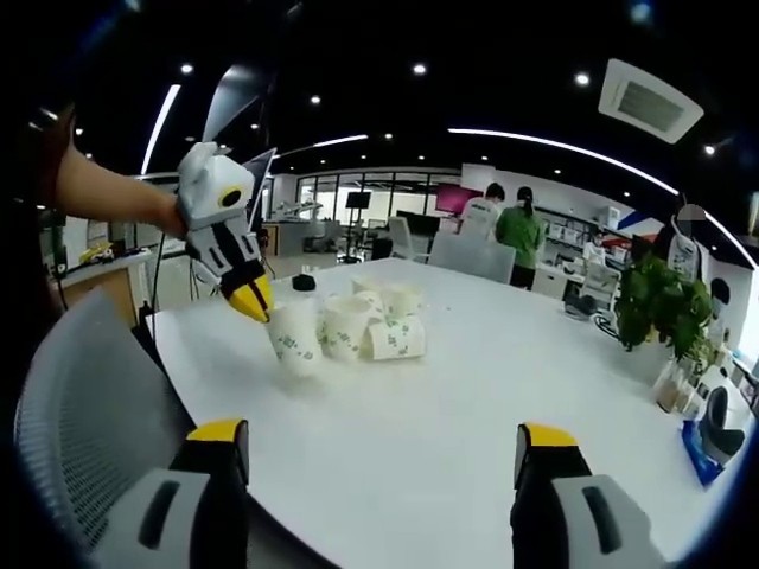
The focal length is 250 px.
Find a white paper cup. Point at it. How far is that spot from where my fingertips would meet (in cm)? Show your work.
Where the fingertips would meet: at (401, 407), depth ≈ 12.8 cm
White paper cup: at (394, 338), depth ≈ 36.8 cm
Forward = object depth - fingertip depth = 36.8 - 12.8 = 24.0 cm
Right of the fingertips ≈ 0.9 cm
Down from the fingertips ≈ -0.7 cm
Straight-line distance = √(forward² + right² + down²) = √(24.0² + 0.9² + (-0.7)²) = 24.0 cm
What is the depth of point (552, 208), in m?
3.922
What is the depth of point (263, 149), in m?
0.602
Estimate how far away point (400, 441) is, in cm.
23.7
